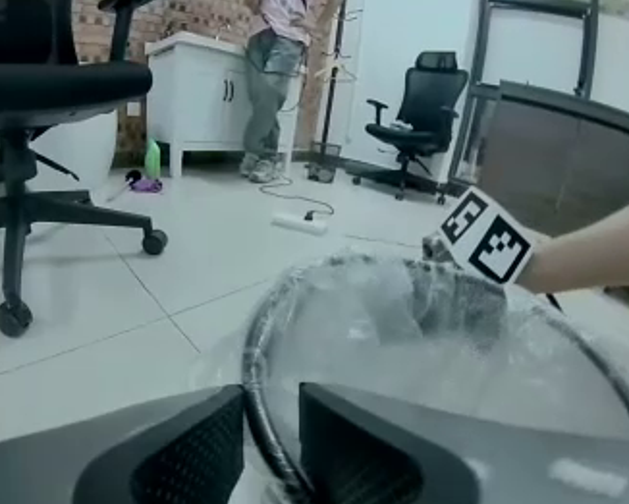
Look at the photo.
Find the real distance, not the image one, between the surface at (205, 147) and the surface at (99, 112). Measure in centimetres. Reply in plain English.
Going straight from the surface at (205, 147) to the surface at (99, 112) covers 122.0 centimetres.

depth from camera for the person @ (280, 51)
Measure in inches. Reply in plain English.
Looking through the camera, the person @ (280, 51) is about 53.9 inches away.

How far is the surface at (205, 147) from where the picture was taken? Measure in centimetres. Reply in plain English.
The camera is separated from the surface at (205, 147) by 159.4 centimetres.

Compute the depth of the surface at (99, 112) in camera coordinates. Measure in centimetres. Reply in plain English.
From the viewpoint of this photo, the surface at (99, 112) is 44.6 centimetres away.

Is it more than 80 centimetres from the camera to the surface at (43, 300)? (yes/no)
No

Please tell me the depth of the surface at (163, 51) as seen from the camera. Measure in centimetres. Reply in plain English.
From the viewpoint of this photo, the surface at (163, 51) is 133.3 centimetres away.

